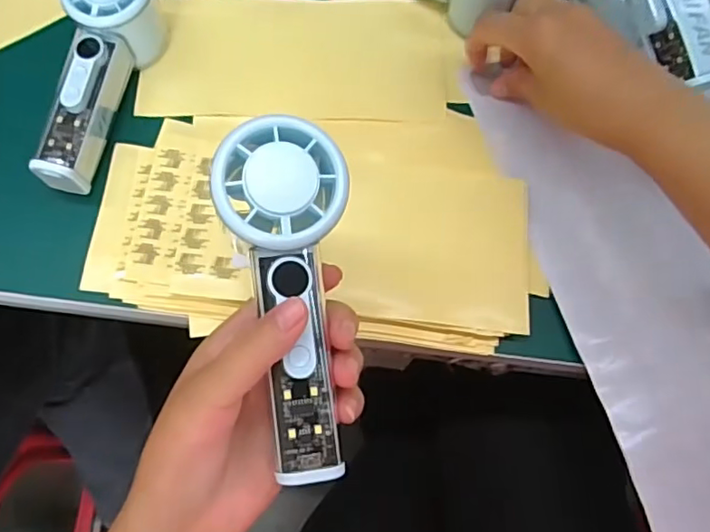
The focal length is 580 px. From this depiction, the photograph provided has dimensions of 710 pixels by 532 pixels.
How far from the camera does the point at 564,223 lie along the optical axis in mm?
397

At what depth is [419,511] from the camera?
1.669 feet

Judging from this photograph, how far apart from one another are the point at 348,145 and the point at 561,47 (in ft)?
0.471

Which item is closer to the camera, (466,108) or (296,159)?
(296,159)

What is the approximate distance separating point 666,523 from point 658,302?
0.419ft

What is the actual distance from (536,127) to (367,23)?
145mm

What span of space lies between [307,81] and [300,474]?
0.937ft

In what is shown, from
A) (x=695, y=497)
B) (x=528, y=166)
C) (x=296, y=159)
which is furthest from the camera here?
(x=528, y=166)

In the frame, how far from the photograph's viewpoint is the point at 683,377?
36.0cm

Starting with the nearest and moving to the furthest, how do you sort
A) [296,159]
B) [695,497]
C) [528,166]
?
[296,159], [695,497], [528,166]

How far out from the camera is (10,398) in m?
0.546

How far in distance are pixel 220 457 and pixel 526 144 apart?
0.293 meters

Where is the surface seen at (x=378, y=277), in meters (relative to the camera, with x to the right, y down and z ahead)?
(0.013, 0.007, 0.376)

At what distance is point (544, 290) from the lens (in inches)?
14.81

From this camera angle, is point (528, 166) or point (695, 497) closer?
point (695, 497)

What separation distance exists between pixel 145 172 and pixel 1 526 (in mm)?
517

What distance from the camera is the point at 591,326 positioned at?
373mm

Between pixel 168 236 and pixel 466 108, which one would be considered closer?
pixel 168 236

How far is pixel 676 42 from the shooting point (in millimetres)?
381

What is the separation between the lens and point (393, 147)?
0.408m

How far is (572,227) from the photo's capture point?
396 mm

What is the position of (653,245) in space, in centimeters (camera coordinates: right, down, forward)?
(18.8, -1.3, 38.7)

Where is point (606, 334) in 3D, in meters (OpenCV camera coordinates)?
(0.152, 0.041, 0.369)
